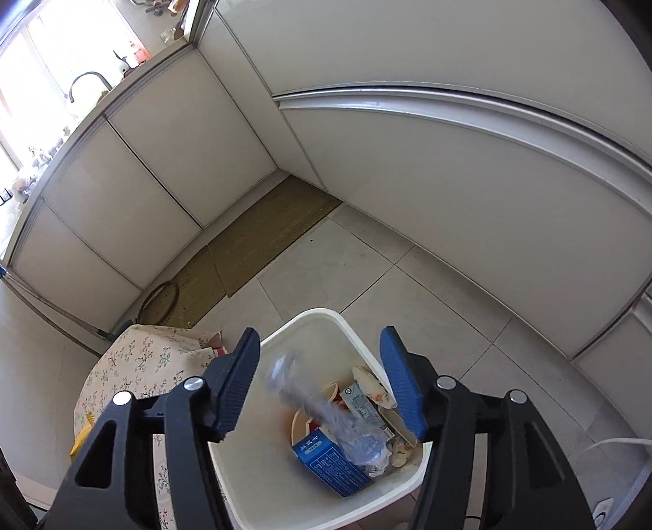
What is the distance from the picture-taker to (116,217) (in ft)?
2.40

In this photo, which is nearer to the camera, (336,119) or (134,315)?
(336,119)

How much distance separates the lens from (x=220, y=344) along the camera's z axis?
668mm

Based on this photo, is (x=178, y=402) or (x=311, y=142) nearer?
(x=178, y=402)

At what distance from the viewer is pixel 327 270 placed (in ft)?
2.25

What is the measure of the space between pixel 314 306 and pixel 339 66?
1.702 feet

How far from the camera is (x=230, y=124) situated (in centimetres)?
81.8

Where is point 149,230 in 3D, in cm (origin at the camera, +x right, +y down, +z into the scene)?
(-69.2, -14.0, 83.9)

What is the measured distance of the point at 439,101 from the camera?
8.37 inches

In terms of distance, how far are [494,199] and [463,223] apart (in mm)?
86

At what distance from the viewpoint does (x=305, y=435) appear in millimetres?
358

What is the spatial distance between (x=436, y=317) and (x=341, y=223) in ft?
1.35

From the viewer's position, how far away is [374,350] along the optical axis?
50.3 centimetres

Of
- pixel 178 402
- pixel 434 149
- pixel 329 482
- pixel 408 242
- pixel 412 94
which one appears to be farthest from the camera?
pixel 408 242

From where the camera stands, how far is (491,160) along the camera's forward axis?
21.0 centimetres

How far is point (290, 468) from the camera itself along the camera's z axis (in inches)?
12.10

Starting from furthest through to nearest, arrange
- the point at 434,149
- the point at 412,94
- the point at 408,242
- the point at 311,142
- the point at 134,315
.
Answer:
the point at 134,315, the point at 408,242, the point at 311,142, the point at 434,149, the point at 412,94

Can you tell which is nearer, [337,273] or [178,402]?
[178,402]

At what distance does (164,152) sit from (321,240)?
657 mm

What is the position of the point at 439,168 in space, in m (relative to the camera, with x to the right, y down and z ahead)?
(0.145, -0.124, 0.293)

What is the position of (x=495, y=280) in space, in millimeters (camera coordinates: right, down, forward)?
(264, 22, 340)

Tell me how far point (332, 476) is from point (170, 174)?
1009 mm

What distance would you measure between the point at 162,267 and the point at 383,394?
3.274 feet
